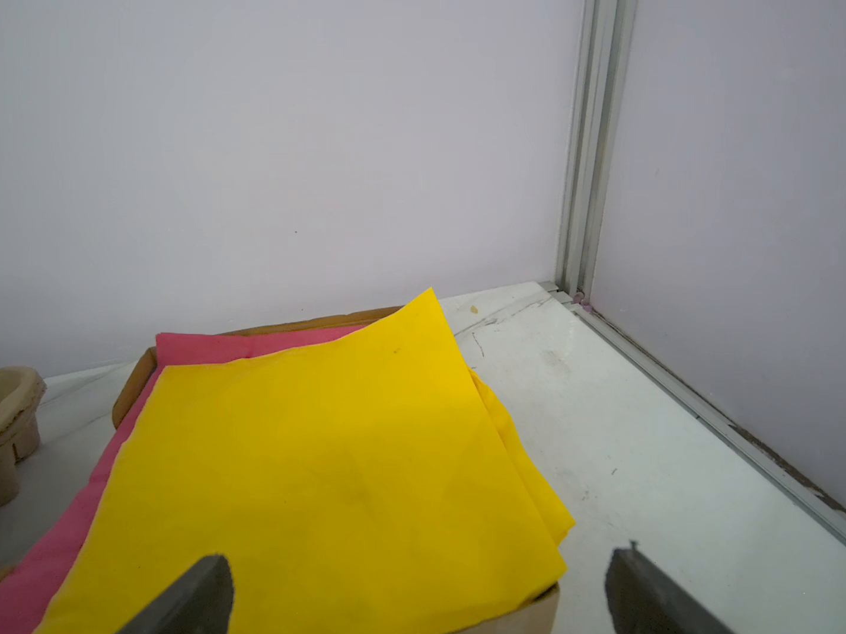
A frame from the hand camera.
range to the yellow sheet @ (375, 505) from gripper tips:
9 centimeters
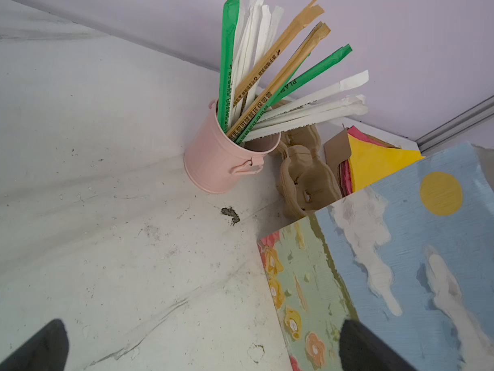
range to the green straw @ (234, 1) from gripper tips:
24 centimeters
